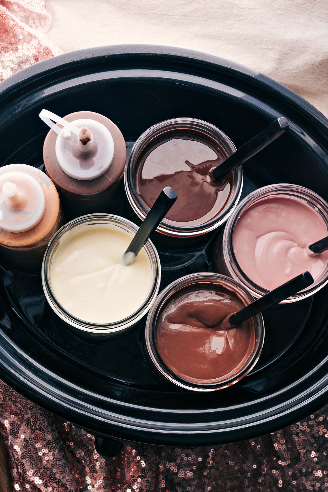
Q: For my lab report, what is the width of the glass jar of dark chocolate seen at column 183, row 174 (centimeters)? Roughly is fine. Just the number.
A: 9
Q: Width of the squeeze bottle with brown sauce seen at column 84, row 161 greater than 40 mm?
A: yes
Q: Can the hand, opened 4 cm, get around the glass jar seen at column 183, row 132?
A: no
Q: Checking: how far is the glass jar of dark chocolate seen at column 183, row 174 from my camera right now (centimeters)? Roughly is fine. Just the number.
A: 43
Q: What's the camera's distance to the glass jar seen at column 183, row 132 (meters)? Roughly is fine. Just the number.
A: 0.44
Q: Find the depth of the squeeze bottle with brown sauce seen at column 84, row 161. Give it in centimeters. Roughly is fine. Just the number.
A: 39
